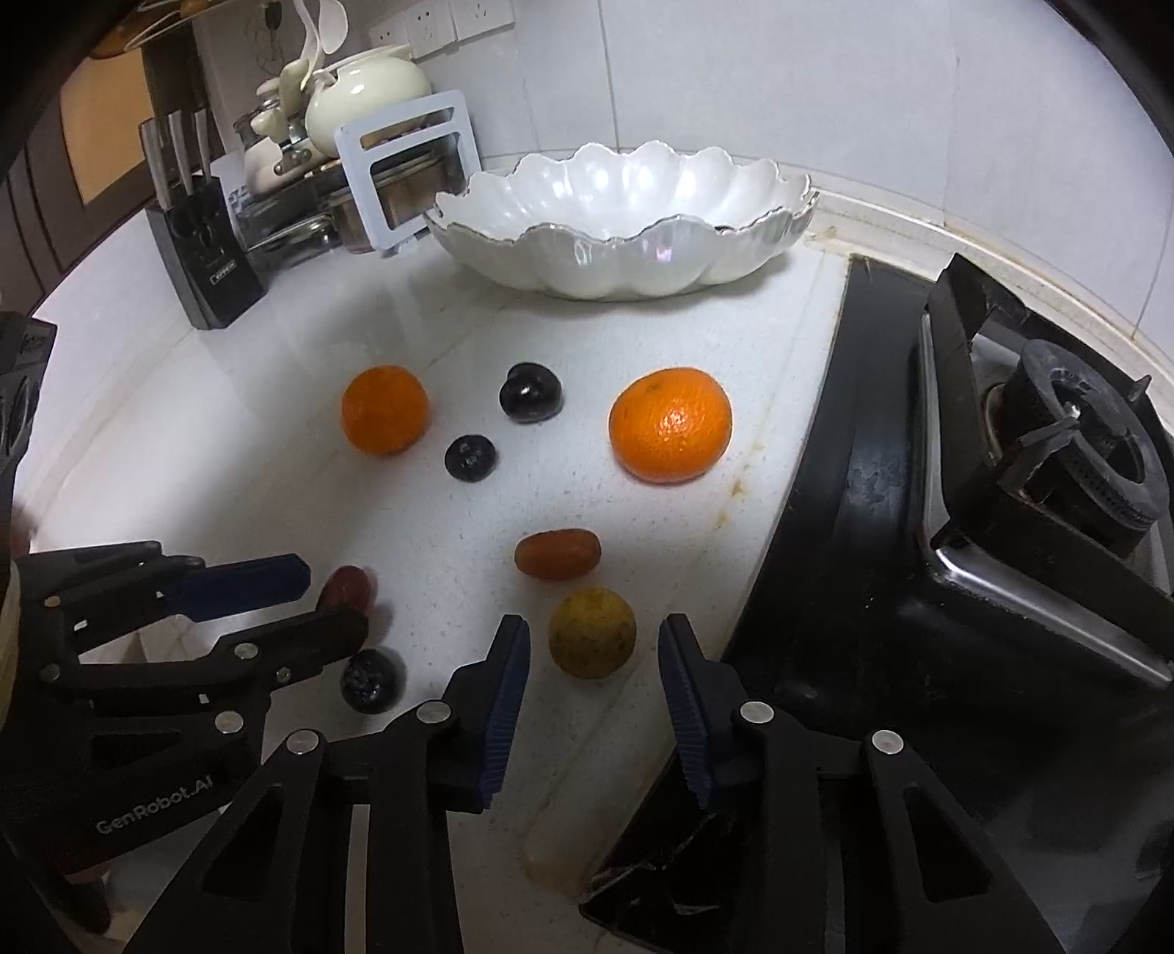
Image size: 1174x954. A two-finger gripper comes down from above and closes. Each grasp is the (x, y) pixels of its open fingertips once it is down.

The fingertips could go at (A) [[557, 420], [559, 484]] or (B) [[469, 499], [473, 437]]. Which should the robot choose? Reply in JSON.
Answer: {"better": "B", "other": "misses"}

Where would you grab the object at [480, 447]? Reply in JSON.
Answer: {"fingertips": [[470, 423], [477, 517]]}

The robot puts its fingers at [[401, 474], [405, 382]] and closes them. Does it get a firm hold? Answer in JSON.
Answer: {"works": true}

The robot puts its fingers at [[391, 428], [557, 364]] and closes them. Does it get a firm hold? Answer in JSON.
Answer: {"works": false, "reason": "finger_hits_object"}

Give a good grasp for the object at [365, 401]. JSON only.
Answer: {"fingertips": [[318, 461], [473, 393]]}

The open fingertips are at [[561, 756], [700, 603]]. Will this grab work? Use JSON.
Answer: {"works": false, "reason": "slips"}

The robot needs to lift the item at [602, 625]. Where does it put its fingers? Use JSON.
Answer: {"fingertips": [[519, 666], [667, 616]]}

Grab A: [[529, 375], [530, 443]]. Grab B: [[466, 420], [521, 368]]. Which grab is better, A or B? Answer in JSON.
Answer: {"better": "A", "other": "slips"}

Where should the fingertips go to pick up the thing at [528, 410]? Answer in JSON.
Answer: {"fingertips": [[484, 421], [583, 393]]}

